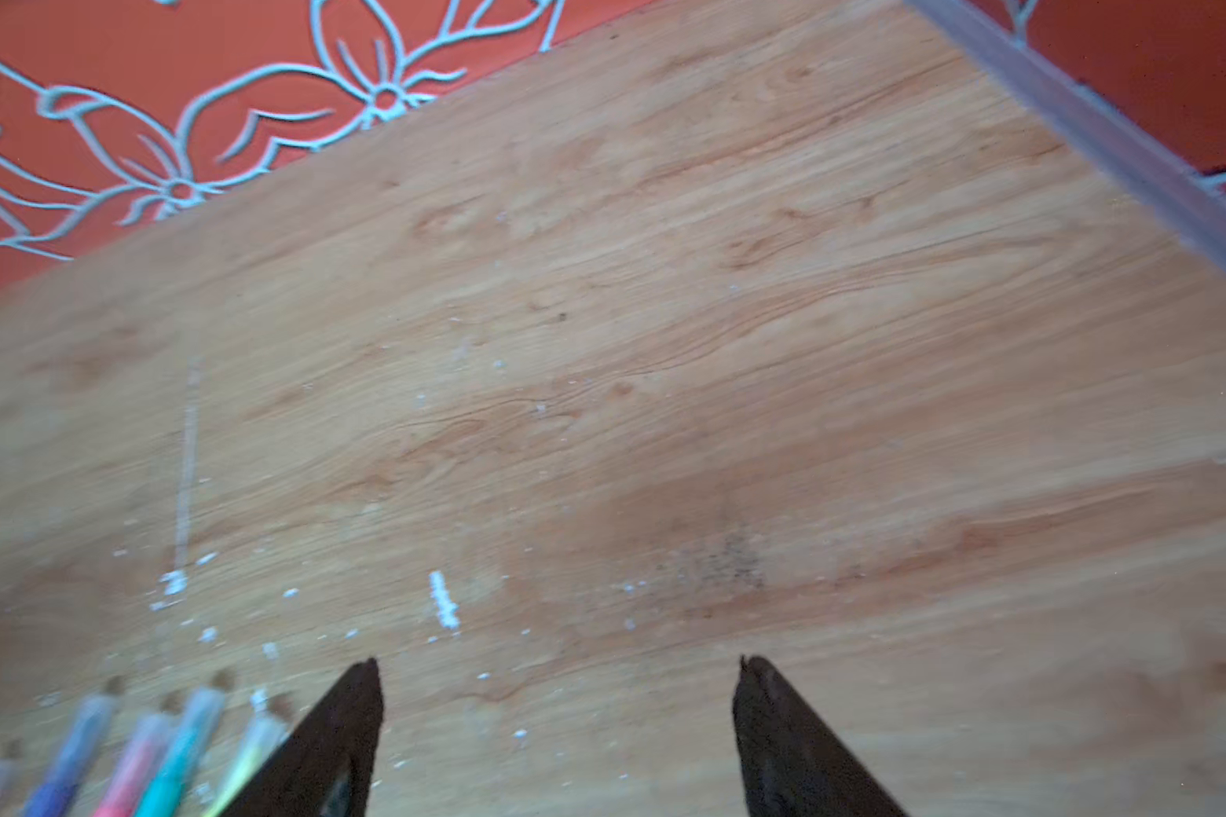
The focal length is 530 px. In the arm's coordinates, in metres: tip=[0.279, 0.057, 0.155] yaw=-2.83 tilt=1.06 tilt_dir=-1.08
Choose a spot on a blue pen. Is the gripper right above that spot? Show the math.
Blue pen: pixel (50, 804)
Where the gripper would land: (664, 717)
Offset right in the picture ≈ -0.296 m
Offset up in the picture ≈ -0.028 m
Picture right, in the arm's axes = (cos(yaw), sin(yaw)) = (cos(-2.83), sin(-2.83)) = (-0.952, -0.307)
Picture up, in the arm's axes = (-sin(yaw), cos(yaw)) = (0.307, -0.952)
Move = offset right · picture right + offset up · picture up = -0.296 · (-0.952, -0.307) + (-0.028) · (0.307, -0.952) = (0.273, 0.118) m
Target = tip + move = (0.279, 0.057) + (0.273, 0.118) = (0.552, 0.175) m
Length of the move = √(0.273² + 0.118²) = 0.297 m
Lined up (within 0.02 m)? 0.297 ≥ 0.02, so no
